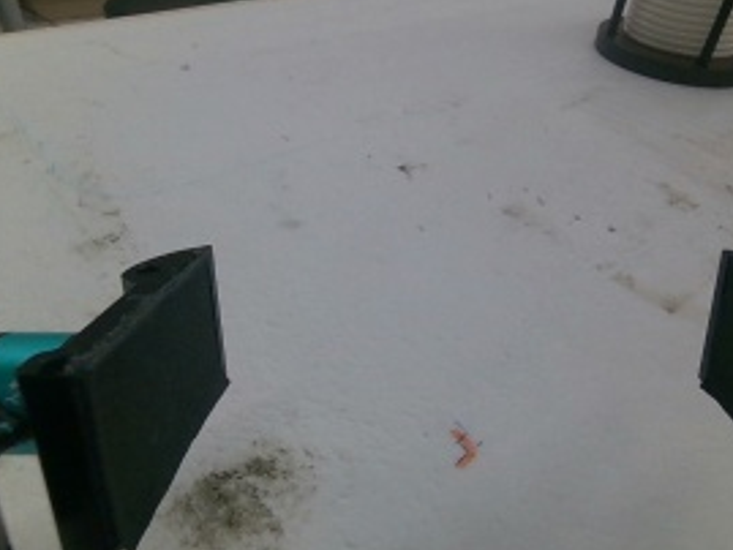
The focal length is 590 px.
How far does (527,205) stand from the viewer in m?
0.232

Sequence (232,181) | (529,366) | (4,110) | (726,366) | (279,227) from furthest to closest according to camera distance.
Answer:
(4,110)
(232,181)
(279,227)
(529,366)
(726,366)

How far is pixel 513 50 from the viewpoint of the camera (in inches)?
14.83

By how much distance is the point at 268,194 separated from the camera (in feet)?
0.757

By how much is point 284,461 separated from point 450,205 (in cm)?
12.6

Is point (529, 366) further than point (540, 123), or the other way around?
point (540, 123)

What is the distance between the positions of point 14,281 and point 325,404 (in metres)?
0.106

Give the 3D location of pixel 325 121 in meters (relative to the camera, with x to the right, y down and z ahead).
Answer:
(-0.019, -0.074, 0.284)

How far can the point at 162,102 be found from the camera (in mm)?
295

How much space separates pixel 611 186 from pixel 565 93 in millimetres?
101

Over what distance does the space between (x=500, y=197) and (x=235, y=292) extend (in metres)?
0.113

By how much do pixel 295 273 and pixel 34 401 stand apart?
0.422 ft

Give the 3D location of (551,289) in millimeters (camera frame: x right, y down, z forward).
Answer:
(61, 5, 191)

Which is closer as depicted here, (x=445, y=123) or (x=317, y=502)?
(x=317, y=502)

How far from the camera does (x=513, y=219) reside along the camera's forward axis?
22.3 cm

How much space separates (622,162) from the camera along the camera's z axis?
0.869ft

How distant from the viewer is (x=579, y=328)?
17.7cm

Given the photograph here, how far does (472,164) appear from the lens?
0.256 meters

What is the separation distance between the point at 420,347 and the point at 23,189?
0.163m

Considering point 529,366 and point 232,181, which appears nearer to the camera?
point 529,366

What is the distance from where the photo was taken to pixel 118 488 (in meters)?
0.071

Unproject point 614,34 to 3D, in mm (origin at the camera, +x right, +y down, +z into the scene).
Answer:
(162, -158, 373)

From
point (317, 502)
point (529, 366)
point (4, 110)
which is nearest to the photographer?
point (317, 502)
